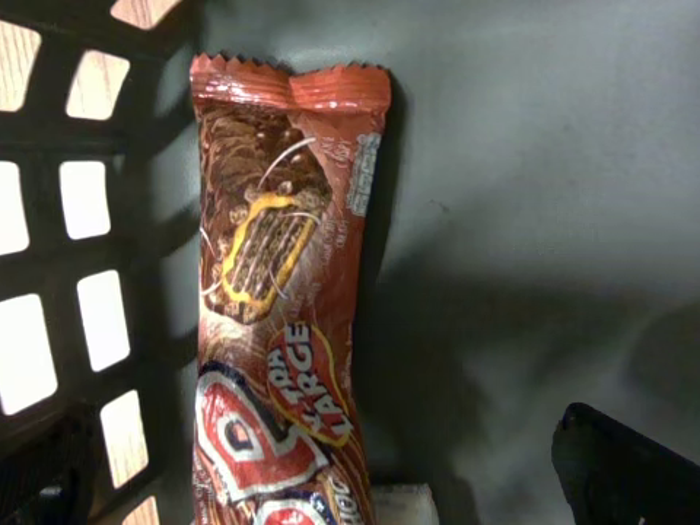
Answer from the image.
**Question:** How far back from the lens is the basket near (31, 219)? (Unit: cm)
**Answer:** 10.3 cm

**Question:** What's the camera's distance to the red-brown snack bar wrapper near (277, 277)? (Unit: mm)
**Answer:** 104 mm

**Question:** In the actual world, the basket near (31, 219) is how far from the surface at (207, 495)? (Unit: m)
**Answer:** 0.074 m

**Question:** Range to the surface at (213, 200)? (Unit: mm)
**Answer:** 105 mm

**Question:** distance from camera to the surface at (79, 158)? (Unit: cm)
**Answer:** 11.3 cm

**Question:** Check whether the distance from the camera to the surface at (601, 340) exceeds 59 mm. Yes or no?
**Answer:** yes

